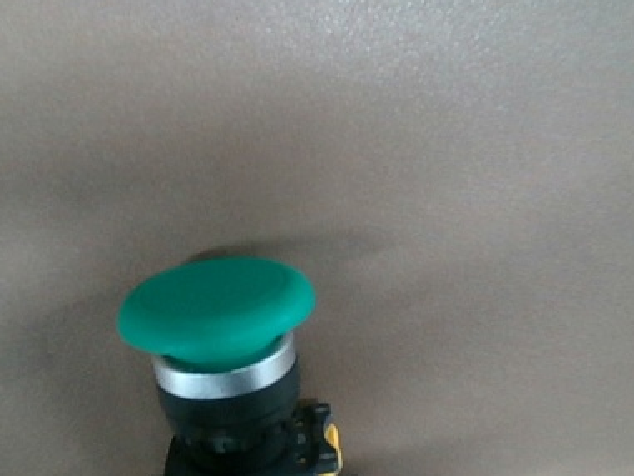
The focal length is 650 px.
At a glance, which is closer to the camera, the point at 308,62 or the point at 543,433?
the point at 308,62

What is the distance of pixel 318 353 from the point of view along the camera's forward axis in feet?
0.51

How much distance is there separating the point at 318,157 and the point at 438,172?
0.088 ft

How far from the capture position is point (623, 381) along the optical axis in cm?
16.1

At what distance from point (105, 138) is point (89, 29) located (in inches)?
0.88

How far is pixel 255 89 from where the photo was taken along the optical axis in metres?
0.14

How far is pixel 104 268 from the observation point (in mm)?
146

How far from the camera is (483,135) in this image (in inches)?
5.67

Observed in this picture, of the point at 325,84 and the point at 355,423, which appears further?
the point at 355,423

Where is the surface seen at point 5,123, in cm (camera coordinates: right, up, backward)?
(-6.7, 2.4, -13.7)

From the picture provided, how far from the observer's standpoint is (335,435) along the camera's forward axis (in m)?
0.15

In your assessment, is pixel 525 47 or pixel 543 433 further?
pixel 543 433

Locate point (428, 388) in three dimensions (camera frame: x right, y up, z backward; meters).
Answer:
(0.027, -0.037, -0.158)

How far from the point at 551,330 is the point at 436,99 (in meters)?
0.06

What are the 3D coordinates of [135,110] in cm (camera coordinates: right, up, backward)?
(-3.9, 2.7, -13.8)

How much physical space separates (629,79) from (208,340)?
0.347 ft

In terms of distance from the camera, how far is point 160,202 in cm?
14.3

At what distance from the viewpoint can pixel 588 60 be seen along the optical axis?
0.14 m

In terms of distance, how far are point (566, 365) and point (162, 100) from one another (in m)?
0.11

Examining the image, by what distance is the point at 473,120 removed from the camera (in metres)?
0.14

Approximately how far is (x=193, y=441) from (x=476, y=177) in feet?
0.28
